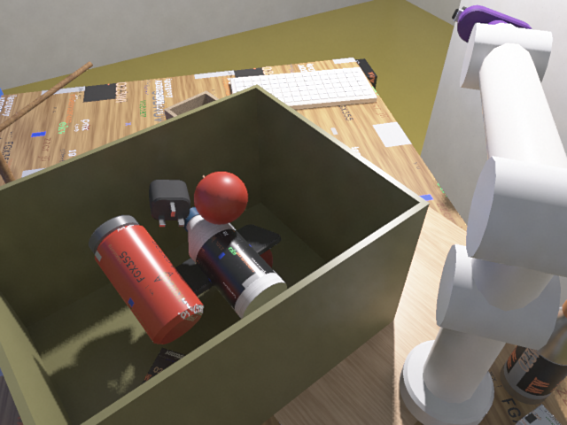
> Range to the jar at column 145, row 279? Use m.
0.508 meters.
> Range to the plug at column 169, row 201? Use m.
0.567 meters.
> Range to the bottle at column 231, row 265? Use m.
0.535 meters.
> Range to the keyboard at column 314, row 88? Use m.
1.042 meters.
